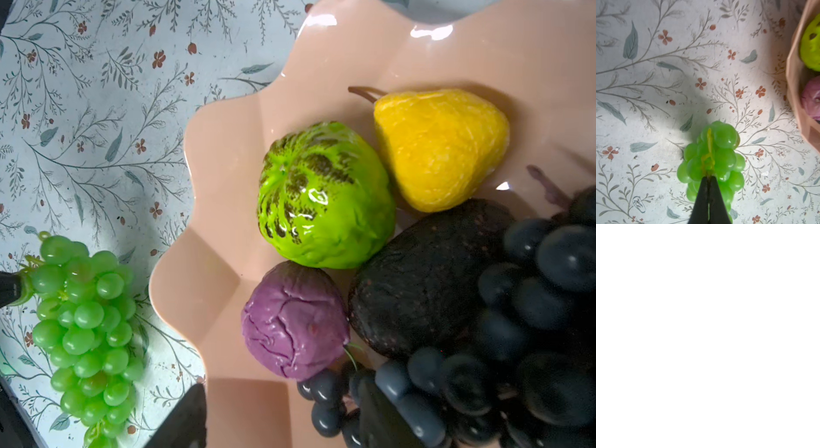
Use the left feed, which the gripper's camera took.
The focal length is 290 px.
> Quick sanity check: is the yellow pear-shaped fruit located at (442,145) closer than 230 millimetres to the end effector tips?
yes
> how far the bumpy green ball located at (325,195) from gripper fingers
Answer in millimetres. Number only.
74
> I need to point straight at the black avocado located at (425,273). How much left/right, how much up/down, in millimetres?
right 64 / up 13
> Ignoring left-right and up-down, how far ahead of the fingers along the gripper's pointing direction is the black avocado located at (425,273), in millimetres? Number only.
48
